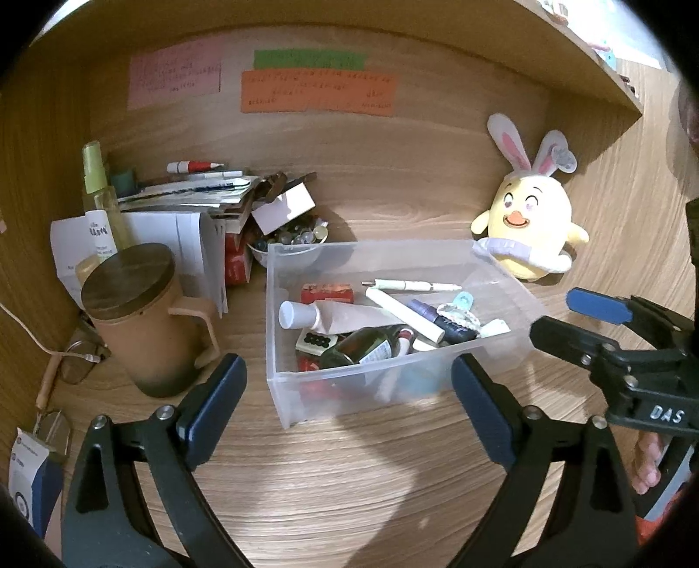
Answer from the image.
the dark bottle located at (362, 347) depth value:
20 centimeters
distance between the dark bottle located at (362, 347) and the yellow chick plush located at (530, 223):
32 centimeters
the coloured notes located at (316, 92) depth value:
29 centimeters
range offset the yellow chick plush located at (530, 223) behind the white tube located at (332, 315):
9 centimeters
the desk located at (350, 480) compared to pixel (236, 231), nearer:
the desk located at (350, 480)
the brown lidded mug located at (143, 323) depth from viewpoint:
14 centimeters
